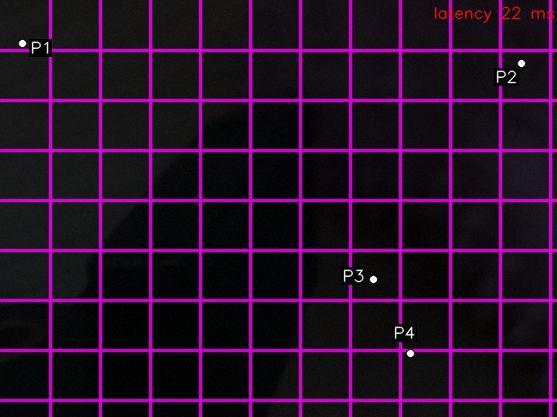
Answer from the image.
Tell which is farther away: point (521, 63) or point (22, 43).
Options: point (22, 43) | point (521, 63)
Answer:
point (22, 43)
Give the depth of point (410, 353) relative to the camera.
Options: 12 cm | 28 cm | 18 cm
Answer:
12 cm
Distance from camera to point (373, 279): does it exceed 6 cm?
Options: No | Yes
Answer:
Yes
